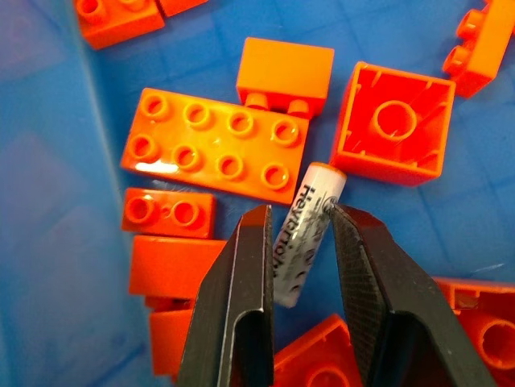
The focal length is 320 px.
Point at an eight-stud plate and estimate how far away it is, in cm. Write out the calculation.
Location: (216, 145)
Edge pixels: (132, 126), (301, 163)
Apparent size = √((301 − 132)² + (163 − 126)²) = 173 px
True size ≈ 6.1 cm
Depth = focal length × true size ÷ apparent size = 320 × 6.1 ÷ 173 = 11.3 cm
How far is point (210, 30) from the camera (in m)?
0.133
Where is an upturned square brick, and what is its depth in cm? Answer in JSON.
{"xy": [393, 121], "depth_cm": 10.8}
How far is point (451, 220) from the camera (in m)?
0.113
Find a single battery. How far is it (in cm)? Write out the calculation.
Location: (306, 235)
Edge pixels: (282, 226), (320, 242)
Apparent size = √((320 − 282)² + (242 − 226)²) = 41 px
True size ≈ 1.4 cm
Depth = focal length × true size ÷ apparent size = 320 × 1.4 ÷ 41 = 10.9 cm
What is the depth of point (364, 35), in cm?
12.9
